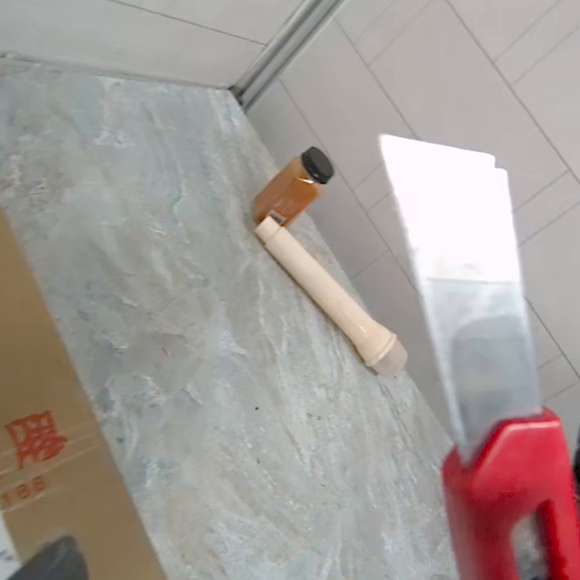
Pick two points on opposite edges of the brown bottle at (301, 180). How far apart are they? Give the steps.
Actual size ~ 10.3 cm
Edge pixels: (263, 219), (326, 156)
Apparent size = sqrt((326 - 263)**2 + (219 - 156)**2) = 89 px
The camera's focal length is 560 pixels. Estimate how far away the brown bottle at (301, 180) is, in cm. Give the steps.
Distance = focal length * actual size / apparent size = 560 * 10.3 / 89 = 64.8 cm
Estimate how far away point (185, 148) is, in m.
0.667
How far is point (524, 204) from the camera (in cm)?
71.8
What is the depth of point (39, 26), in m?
0.562
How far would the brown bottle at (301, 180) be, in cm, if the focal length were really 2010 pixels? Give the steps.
Distance = focal length * actual size / apparent size = 2010 * 10.3 / 89 = 232.6 cm
